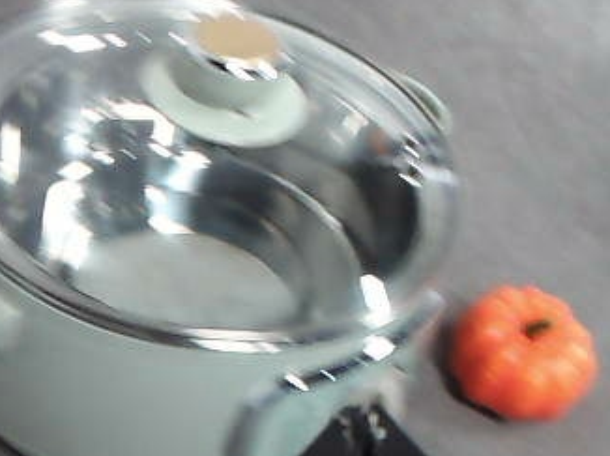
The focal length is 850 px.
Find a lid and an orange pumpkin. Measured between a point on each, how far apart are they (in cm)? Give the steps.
Lid: at (188, 169), depth ≈ 50.5 cm
Orange pumpkin: at (524, 359), depth ≈ 47.8 cm
Difference in the image plane ≈ 22.4 cm
Depth difference = 50.5 - 47.8 = 2.7 cm
Straight-line distance = sqrt(difference in the image plane^2 + depth difference^2) = sqrt(22.4^2 + 2.7^2) = 22.6 cm
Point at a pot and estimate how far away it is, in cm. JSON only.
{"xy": [184, 223], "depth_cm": 52.7}
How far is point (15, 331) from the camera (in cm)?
33.6
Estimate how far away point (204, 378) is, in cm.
33.1
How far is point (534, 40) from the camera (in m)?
0.837
